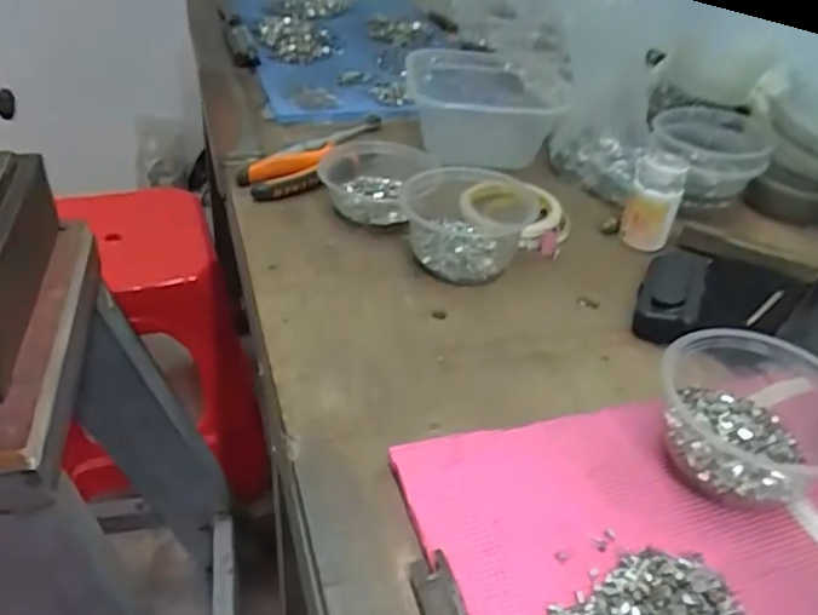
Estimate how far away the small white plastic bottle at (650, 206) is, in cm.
66.1
